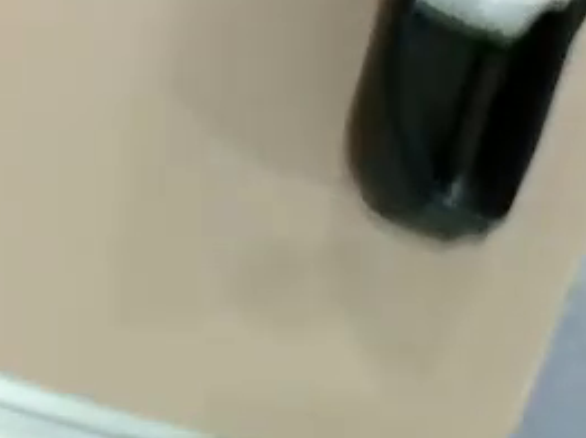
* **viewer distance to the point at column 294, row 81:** 351 millimetres
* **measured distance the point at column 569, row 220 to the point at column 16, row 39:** 267 millimetres
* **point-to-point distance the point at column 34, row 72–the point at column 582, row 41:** 247 millimetres
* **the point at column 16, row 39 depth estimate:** 339 millimetres
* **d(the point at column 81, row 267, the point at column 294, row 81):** 129 millimetres
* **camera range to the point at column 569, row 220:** 374 millimetres
